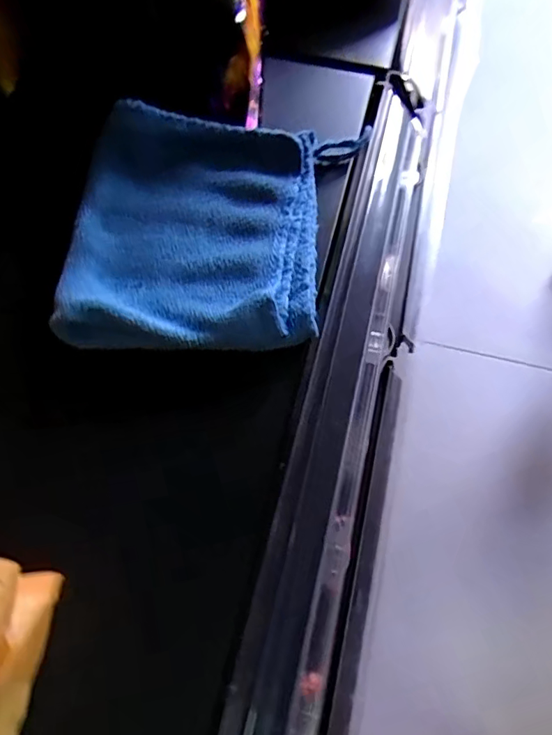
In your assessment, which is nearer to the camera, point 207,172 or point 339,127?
point 207,172

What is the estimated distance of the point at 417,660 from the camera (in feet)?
1.821

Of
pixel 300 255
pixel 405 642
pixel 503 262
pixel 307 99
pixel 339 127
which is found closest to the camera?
pixel 300 255

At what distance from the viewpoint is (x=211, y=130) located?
246 mm

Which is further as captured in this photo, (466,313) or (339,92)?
(466,313)

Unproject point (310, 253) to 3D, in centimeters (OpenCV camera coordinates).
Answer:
(1.6, -5.3, 23.3)

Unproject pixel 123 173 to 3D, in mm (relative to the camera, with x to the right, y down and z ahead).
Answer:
(-73, -92, 241)

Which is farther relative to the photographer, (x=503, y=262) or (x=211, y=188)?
(x=503, y=262)

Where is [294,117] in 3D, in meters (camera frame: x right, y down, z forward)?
(0.013, -0.180, 0.366)

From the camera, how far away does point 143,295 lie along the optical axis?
0.219m

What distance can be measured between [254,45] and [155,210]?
10.1 cm

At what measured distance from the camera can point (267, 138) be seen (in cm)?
24.5

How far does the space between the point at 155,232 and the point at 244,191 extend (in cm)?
4.7

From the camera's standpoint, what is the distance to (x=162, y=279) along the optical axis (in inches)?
8.77

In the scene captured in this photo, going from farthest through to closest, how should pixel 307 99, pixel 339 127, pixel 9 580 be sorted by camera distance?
1. pixel 339 127
2. pixel 307 99
3. pixel 9 580

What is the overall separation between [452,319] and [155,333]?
65.6cm

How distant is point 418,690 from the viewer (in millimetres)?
536

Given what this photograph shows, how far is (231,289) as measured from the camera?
0.221 metres

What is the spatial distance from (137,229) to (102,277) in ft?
0.099

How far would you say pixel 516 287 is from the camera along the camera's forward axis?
2.542 ft

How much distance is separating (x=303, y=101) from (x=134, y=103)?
0.547ft

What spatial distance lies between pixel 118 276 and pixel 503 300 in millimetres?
701

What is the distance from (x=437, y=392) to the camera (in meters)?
0.686
